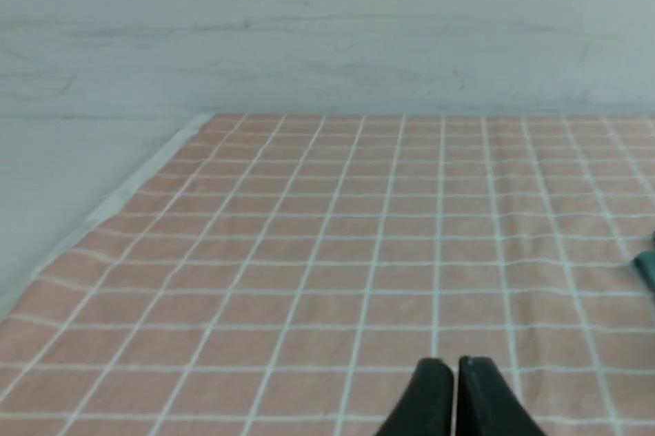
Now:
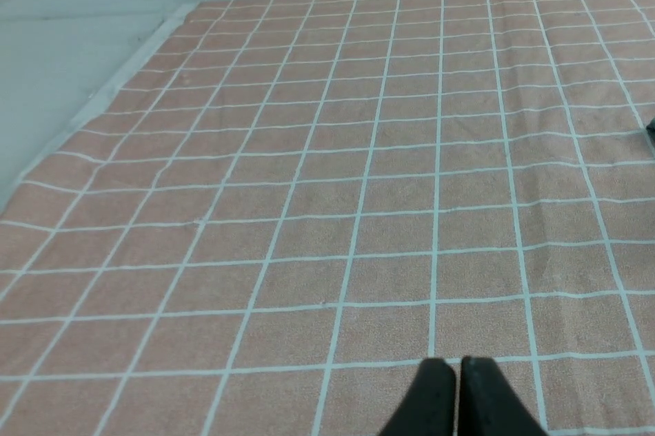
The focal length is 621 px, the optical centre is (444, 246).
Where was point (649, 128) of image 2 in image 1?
[636, 261]
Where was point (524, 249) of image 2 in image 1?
[519, 371]
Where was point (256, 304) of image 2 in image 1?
[258, 412]
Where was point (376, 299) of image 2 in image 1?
[376, 415]
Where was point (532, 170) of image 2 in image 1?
[526, 294]
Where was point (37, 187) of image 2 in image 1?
[50, 283]
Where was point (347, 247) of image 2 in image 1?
[349, 359]
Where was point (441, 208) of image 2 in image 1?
[440, 325]
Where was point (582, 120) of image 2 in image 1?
[573, 249]
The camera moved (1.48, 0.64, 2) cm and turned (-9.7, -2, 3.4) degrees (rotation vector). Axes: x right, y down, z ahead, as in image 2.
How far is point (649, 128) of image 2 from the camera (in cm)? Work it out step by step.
Match in image 1: (636, 261)
Lens distortion: small
Corrected for the turn = (636, 261) rotated by (9.7, 2, -3.4) degrees = (660, 142)
Disparity in y = 142 - 128 = 14 px
Pixels from centre = 142 - 246 = -104 px
Depth = (focal length · move down - pixels from centre · move ahead) / disparity = (621 · 0.64 - (-104) · 2) / 14 = (397.44 - (-208)) / 14 = 605.44 / 14 = 43.2 cm
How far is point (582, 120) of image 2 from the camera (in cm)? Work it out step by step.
Match in image 1: (573, 249)
Lens distortion: small
Corrected for the turn = (573, 249) rotated by (9.7, 2, -3.4) degrees = (595, 134)
Disparity in y = 134 - 120 = 14 px
Pixels from centre = 134 - 246 = -112 px
Depth = (focal length · move down - pixels from centre · move ahead) / disparity = (621 · 0.64 - (-112) · 2) / 14 = (397.44 - (-224)) / 14 = 621.44 / 14 = 44.4 cm
